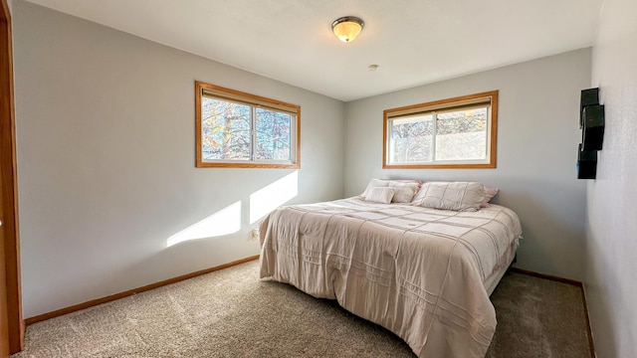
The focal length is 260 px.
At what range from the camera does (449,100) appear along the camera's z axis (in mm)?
3312

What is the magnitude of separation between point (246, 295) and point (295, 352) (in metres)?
0.86

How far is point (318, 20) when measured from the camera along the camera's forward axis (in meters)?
2.04

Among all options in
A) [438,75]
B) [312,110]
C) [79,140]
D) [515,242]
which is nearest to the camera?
[79,140]

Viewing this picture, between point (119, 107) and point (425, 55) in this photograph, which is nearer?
point (119, 107)

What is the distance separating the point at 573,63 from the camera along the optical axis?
2535 mm

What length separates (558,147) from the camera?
261cm

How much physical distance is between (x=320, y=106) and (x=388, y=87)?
1055 mm

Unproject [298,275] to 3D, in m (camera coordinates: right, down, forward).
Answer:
(-0.18, 0.86, 2.28)

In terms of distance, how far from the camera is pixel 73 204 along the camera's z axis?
203 centimetres

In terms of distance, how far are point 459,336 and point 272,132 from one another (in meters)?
2.93

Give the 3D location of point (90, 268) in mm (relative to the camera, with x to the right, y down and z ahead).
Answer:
(-1867, 728, 2109)

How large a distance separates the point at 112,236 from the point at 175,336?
110 cm

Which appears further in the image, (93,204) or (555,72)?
(555,72)

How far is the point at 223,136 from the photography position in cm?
301

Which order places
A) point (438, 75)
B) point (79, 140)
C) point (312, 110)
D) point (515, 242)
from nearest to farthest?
point (79, 140) → point (515, 242) → point (438, 75) → point (312, 110)

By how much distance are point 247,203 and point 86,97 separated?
5.79 feet

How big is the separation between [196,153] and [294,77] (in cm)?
155

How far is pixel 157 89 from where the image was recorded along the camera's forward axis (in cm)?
245

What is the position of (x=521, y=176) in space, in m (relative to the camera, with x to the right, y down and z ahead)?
(2.22, -0.03, 2.83)

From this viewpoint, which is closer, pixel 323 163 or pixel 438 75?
pixel 438 75

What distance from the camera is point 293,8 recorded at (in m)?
1.90

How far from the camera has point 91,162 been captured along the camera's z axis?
6.89ft
